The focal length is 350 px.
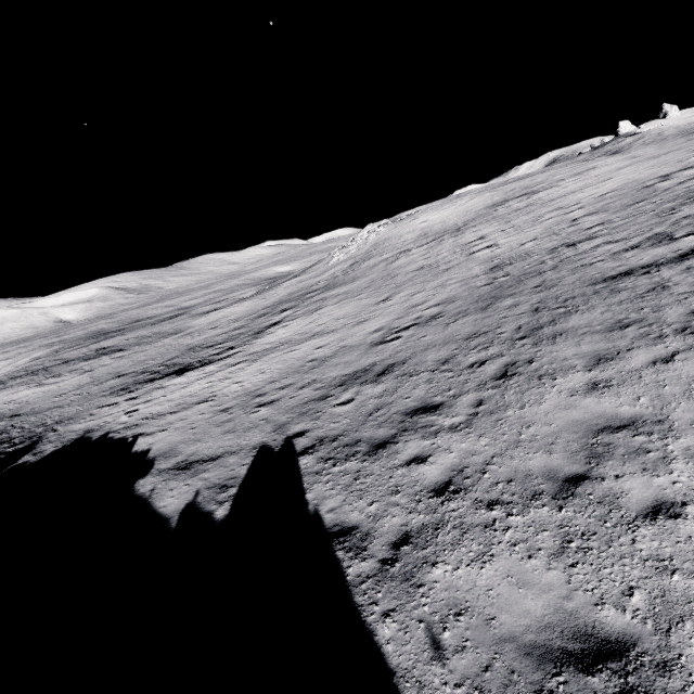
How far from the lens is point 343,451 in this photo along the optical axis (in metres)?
9.03

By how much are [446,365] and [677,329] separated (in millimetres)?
5653

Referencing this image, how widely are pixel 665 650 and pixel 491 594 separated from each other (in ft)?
5.97

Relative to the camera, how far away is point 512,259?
18.0 metres

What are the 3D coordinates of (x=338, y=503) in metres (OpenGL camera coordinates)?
(-0.17, -3.36, -7.43)

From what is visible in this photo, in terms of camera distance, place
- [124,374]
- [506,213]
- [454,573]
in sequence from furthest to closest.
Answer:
1. [506,213]
2. [124,374]
3. [454,573]

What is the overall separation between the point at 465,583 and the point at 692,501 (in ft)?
11.5

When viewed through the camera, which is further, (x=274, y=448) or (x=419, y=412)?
(x=274, y=448)

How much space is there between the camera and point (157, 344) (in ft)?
118

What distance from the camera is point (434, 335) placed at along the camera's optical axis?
13594 mm

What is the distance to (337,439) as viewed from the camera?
9.63 metres

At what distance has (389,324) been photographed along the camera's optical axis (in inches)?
660

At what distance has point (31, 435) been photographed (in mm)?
18719

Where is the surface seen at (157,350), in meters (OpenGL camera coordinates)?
(-17.77, -0.36, -32.59)

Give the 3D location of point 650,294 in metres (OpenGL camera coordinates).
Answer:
(8.97, 1.56, -10.27)

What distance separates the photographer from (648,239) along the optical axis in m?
13.6

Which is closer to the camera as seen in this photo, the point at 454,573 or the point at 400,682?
the point at 400,682

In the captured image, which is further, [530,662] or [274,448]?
[274,448]

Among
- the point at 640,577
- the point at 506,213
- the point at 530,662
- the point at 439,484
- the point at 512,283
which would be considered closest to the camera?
the point at 530,662

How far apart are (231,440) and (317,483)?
15.2ft

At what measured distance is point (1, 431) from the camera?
2116cm

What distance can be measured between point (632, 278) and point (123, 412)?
22.9 m

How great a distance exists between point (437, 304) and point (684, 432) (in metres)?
11.3
